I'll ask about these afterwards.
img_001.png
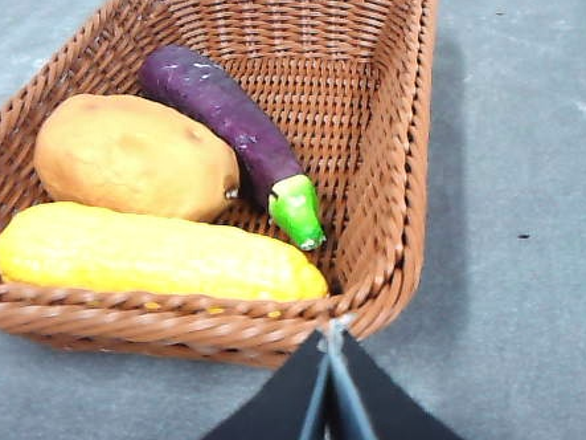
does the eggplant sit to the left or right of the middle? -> left
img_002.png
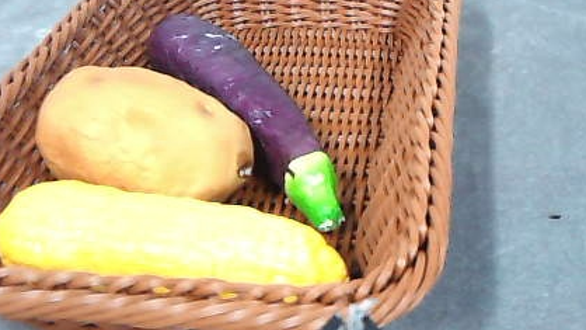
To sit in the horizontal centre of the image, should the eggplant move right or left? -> right
